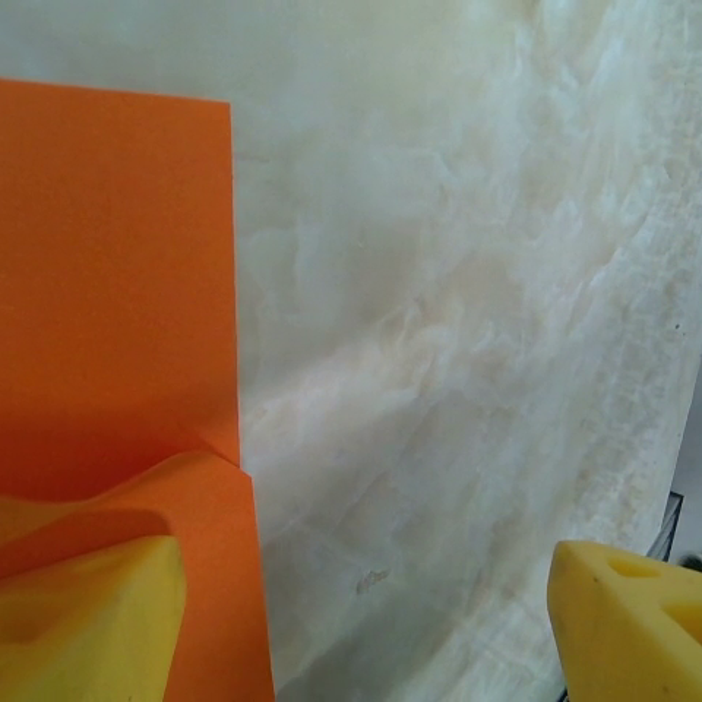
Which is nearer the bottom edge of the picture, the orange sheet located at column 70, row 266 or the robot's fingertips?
the robot's fingertips

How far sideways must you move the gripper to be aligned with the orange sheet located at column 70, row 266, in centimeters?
3.9 cm to the left

